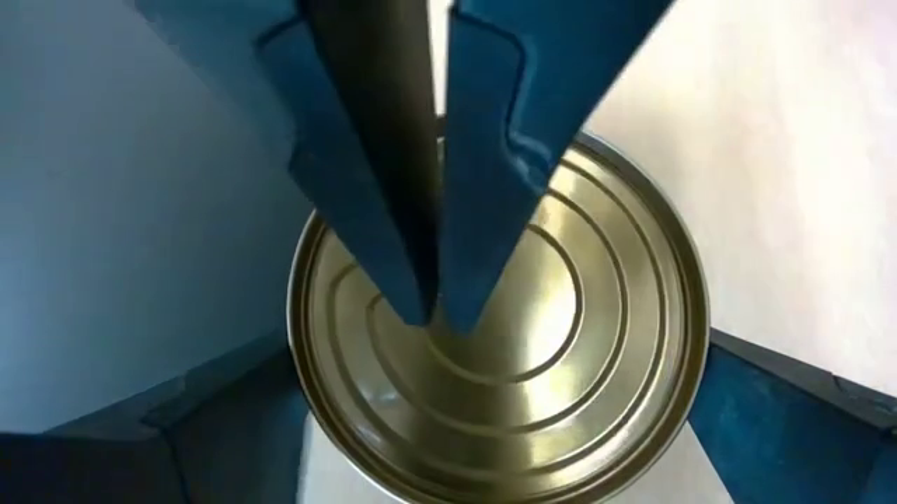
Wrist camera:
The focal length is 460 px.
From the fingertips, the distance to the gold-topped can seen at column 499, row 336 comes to 0.9 in.
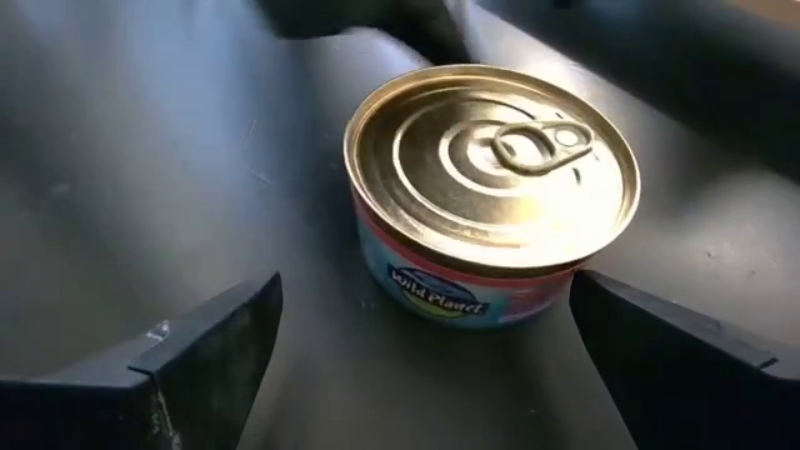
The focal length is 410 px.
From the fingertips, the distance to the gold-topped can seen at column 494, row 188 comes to 1.3 in.
